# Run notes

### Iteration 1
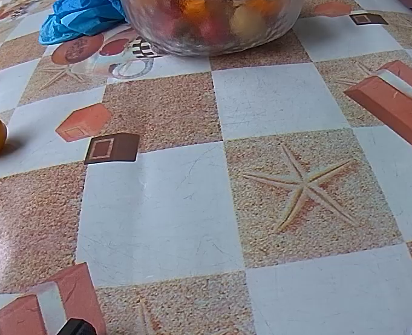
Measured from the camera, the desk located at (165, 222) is 14 cm away.
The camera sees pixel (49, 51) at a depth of 27 cm.

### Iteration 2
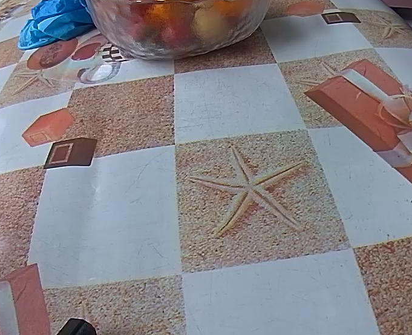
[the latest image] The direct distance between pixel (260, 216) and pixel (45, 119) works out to 14 cm.

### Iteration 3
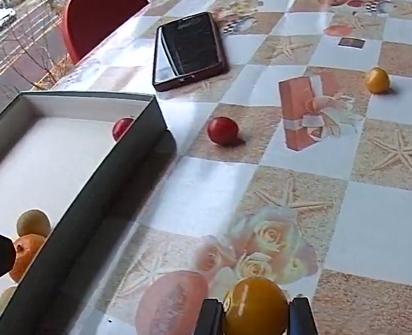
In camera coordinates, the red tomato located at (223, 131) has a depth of 27 cm.
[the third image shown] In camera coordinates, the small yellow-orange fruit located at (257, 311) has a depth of 10 cm.
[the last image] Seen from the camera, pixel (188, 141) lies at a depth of 30 cm.
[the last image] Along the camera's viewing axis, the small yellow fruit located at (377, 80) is 27 cm out.
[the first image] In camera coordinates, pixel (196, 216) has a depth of 14 cm.
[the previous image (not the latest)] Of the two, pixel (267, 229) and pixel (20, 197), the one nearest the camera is pixel (267, 229).
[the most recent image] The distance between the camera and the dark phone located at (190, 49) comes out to 40 cm.
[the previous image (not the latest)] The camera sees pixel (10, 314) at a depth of 12 cm.
